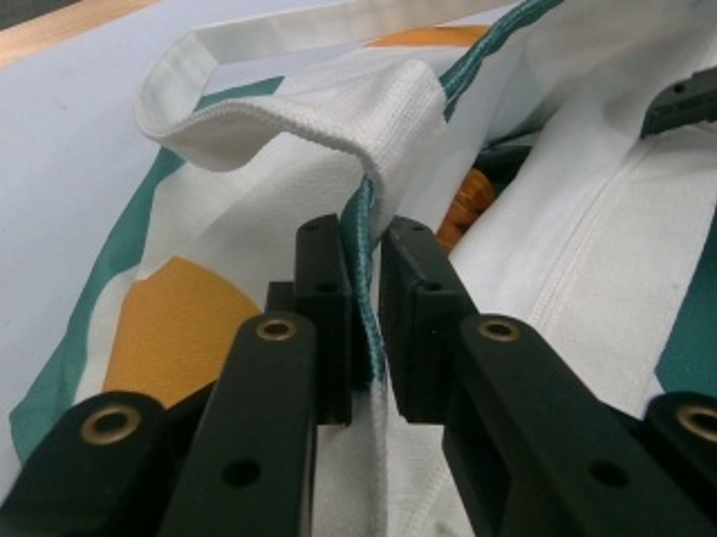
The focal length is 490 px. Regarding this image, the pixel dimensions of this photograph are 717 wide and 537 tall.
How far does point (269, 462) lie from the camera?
0.176 feet

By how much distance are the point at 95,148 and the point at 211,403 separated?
0.264m

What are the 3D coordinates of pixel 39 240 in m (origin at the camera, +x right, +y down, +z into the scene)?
(-0.161, -0.014, 0.234)

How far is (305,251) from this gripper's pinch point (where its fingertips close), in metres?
0.011

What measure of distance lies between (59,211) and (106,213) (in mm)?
24

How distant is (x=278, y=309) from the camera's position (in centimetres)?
8.7

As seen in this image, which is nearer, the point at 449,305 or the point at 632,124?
the point at 449,305

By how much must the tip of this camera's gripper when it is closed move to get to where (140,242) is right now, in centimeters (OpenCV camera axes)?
(-8.7, -0.6, 8.6)

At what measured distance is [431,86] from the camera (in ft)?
0.417

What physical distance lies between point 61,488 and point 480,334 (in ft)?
0.194

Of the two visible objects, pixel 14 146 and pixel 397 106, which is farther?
pixel 14 146

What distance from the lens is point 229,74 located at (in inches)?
12.25

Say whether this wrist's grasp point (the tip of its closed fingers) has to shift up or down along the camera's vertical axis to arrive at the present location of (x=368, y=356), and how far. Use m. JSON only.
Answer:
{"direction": "down", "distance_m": 0.021}

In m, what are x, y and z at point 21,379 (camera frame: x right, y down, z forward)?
(-0.145, 0.048, 0.198)

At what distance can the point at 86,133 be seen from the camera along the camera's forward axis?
276 mm

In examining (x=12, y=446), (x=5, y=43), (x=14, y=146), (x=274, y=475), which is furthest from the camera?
(x=5, y=43)

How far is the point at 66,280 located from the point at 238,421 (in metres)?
0.210

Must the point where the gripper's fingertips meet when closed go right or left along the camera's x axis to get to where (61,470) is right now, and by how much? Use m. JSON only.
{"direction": "left", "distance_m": 0.031}

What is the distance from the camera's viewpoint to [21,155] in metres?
0.260

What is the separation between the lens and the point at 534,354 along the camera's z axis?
73mm

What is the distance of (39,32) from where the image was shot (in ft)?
1.079

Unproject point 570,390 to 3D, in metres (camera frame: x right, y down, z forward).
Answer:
(0.028, 0.016, 0.066)

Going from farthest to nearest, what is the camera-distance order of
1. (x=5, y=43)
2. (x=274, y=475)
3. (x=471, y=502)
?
(x=5, y=43)
(x=471, y=502)
(x=274, y=475)

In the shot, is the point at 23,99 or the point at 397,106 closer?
the point at 397,106

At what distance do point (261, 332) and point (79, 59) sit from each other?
32.4cm

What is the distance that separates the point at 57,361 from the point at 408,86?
0.166m

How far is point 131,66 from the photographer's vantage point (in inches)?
12.32
